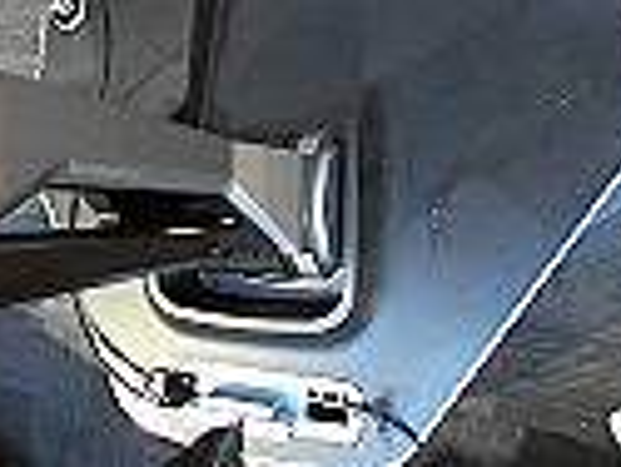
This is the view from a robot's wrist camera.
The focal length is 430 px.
**Question:** Is the surface at [380, 399] farther from the camera than the surface at [206, 285], or is it the other way around?
Options: the surface at [206, 285] | the surface at [380, 399]
**Answer:** the surface at [206, 285]

**Question:** Which object, the surface at [380, 444] or the surface at [553, 340], has more distance to the camera?
Options: the surface at [553, 340] | the surface at [380, 444]
**Answer:** the surface at [553, 340]

**Question:** Say how far the surface at [429, 285] is from the surface at [380, 399].
Options: 11.4 cm | 35.0 cm | 19.9 cm
**Answer:** 11.4 cm

**Question:** depth from camera for the surface at [429, 285]
Options: 15.3 cm | 38.8 cm | 24.4 cm | 61.8 cm
**Answer:** 38.8 cm

**Question:** distance from camera to the surface at [434, 240]?
Options: 39.0 cm | 19.5 cm | 77.9 cm | 9.7 cm
**Answer:** 39.0 cm

**Question:** More than 23 cm between the camera and the surface at [245, 320]?
Options: No | Yes
**Answer:** Yes

**Question:** Tell me the distance between the surface at [434, 240] and the surface at [206, 285].
Options: 24.8 cm | 17.7 cm | 12.6 cm | 34.9 cm
**Answer:** 24.8 cm

